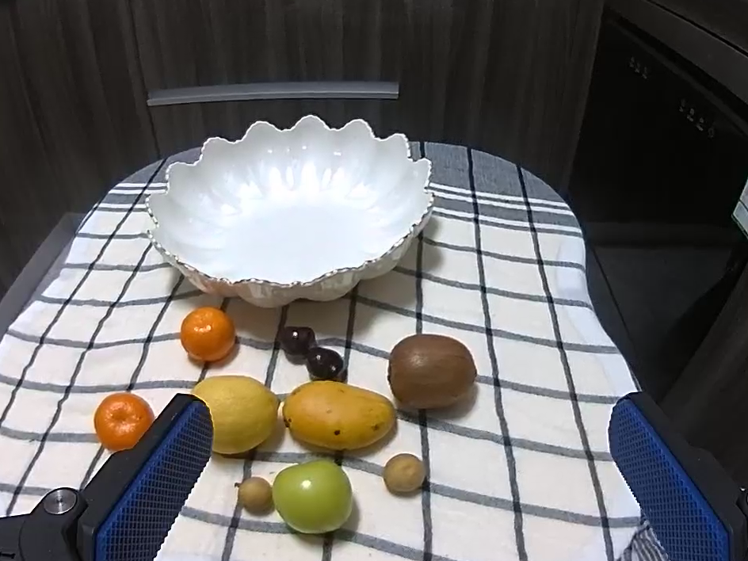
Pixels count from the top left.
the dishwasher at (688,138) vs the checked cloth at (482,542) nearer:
The checked cloth.
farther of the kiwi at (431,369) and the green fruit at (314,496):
The kiwi.
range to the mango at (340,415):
31 centimeters.
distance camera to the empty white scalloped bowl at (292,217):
53 centimeters.
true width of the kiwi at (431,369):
6 centimeters.
